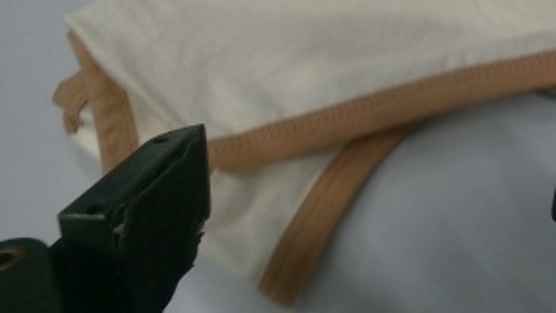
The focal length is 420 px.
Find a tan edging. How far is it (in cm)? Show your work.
Position in the image: (304, 240)
Endpoints: (269, 297), (377, 134)
Apparent size = √((377 - 269)² + (297 - 134)²) = 196 px
Physical size ≈ 6.0 cm
Distance from the camera = focal length × physical size / apparent size = 420 × 6.0 / 196 = 12.9 cm
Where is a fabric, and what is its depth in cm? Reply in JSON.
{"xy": [398, 6], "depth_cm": 16.0}
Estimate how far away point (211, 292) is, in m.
0.124
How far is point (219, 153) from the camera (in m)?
0.118
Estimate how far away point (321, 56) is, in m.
0.145
